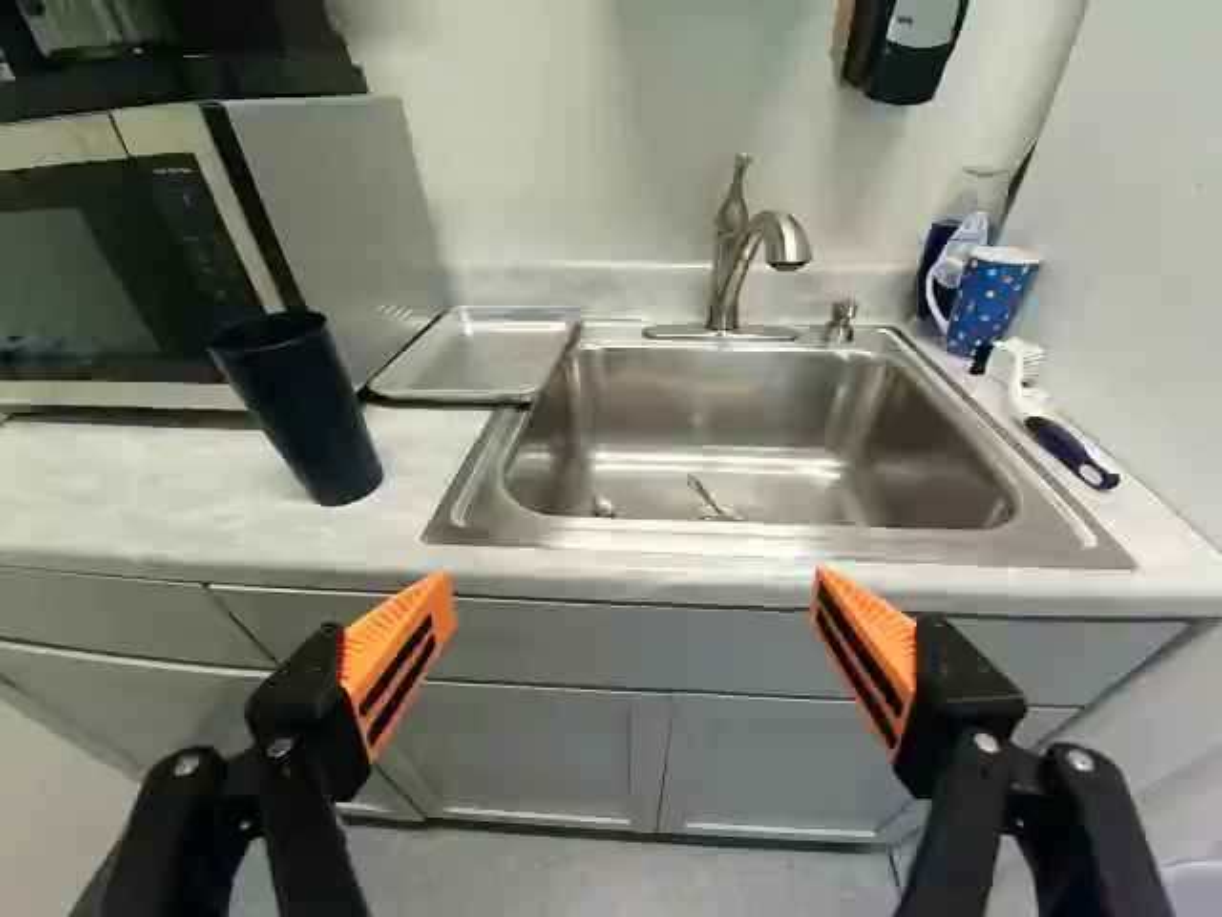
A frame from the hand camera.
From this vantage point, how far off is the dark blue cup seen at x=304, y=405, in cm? 39.2 centimetres or so.
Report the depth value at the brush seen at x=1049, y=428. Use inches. That's 20.2 inches.
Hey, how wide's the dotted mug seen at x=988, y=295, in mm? 85 millimetres, roughly.
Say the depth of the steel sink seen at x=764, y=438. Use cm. The depth is 82.6 centimetres.
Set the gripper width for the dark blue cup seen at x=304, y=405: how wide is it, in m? About 0.086 metres across.
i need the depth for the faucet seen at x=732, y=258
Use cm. It's about 67.0 centimetres away.
